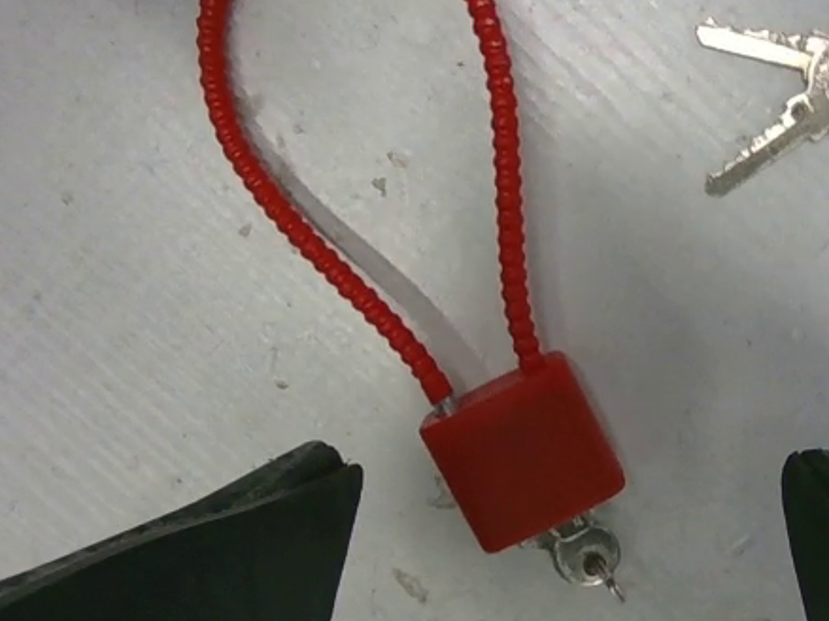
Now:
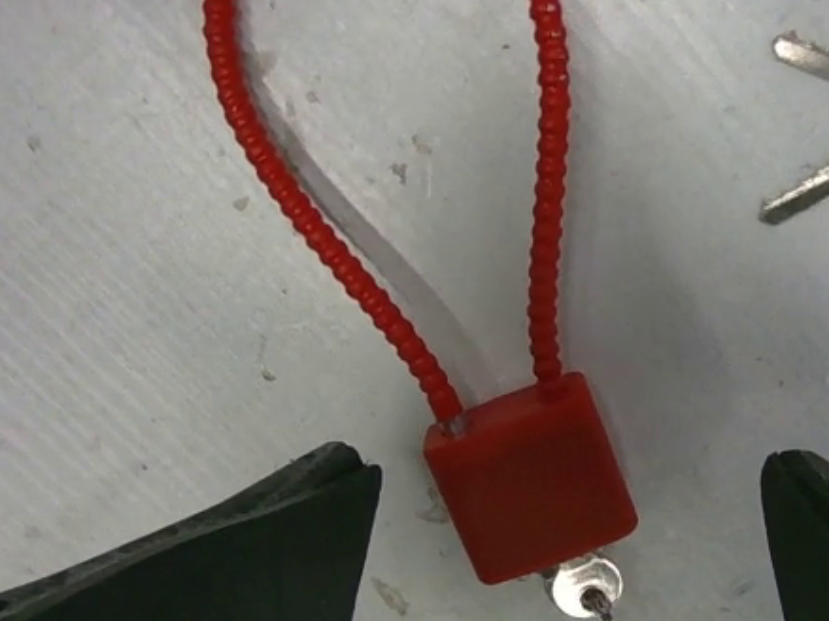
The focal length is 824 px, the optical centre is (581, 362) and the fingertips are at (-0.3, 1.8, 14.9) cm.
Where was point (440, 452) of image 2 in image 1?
[434, 431]
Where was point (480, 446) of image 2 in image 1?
[469, 422]
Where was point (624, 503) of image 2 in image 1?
[610, 465]
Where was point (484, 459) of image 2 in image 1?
[474, 435]
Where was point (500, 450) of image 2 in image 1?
[488, 425]
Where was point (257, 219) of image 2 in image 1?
[260, 242]
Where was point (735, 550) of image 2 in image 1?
[728, 509]
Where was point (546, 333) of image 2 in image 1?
[521, 313]
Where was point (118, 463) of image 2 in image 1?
[155, 479]
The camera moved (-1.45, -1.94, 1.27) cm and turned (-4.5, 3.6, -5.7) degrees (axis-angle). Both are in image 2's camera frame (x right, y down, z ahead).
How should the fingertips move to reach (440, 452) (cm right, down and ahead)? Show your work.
Same point in image 1: (434, 431)
Lens distortion: small
Without the rotation = (434, 431) rotated by (4.5, -3.6, 5.7) degrees = (377, 349)
Disparity in y = 349 - 452 = -103 px
Pixels from centre = 349 - 362 = -13 px
Depth = (focal length * move down - pixels from centre * move ahead) / disparity = (824 * (-1.94) - (-13) * 1.27) / (-103) = (-1598.56 - (-16.51)) / (-103) = -1582.05 / (-103) = 15.4 cm
Right of the camera = (x - centre x) * depth / focal length = (440 - 581) * 15.4 / 824 = -2.6 cm
Down from the camera = (y - centre y) * depth / focal length = (452 - 362) * 15.4 / 824 = 1.7 cm
From the fingertips = (right, down, depth) - fingertips = (-2.6, 1.7, 15.4) - (-0.3, 1.8, 14.9) = (-2.3, -0.1, 0.5) cm
Between the fingers? maybe
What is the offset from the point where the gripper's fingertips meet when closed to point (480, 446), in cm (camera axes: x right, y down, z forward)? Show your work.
Same point in image 1: (469, 422)
Lens distortion: small
Without the rotation = (469, 422) rotated by (4.5, -3.6, 5.7) degrees = (414, 343)
Disparity in y = 343 - 446 = -103 px
Pixels from centre = 343 - 362 = -19 px
Depth = (focal length * move down - pixels from centre * move ahead) / disparity = (824 * (-1.94) - (-19) * 1.27) / (-103) = (-1598.56 - (-24.13)) / (-103) = -1574.43 / (-103) = 15.3 cm
Right of the camera = (x - centre x) * depth / focal length = (480 - 581) * 15.3 / 824 = -1.9 cm
Down from the camera = (y - centre y) * depth / focal length = (446 - 362) * 15.3 / 824 = 1.6 cm
From the fingertips = (right, down, depth) - fingertips = (-1.9, 1.6, 15.3) - (-0.3, 1.8, 14.9) = (-1.6, -0.2, 0.4) cm
Between the fingers? yes
